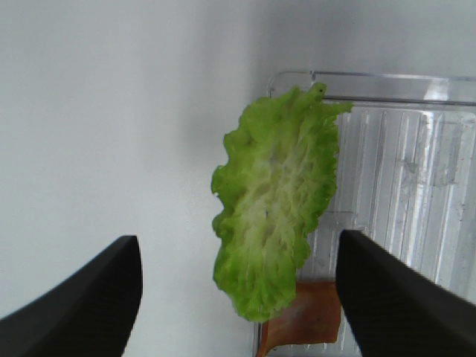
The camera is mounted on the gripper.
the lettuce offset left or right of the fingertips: right by 19 mm
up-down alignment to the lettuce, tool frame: up by 1 mm
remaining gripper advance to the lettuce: 55 mm
